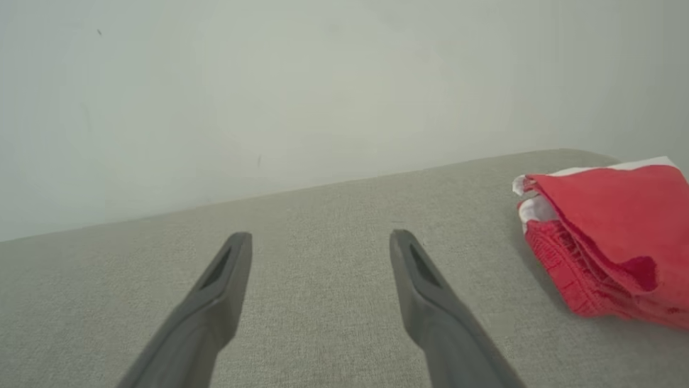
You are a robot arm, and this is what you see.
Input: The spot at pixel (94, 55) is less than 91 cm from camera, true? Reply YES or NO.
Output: YES.
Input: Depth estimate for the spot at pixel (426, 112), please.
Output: 60 cm.
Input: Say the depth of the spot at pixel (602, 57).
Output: 57 cm.
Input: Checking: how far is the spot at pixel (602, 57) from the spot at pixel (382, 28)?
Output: 35 cm.
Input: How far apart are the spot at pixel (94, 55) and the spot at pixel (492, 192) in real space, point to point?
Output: 62 cm.
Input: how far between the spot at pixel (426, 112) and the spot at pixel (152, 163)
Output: 49 cm.
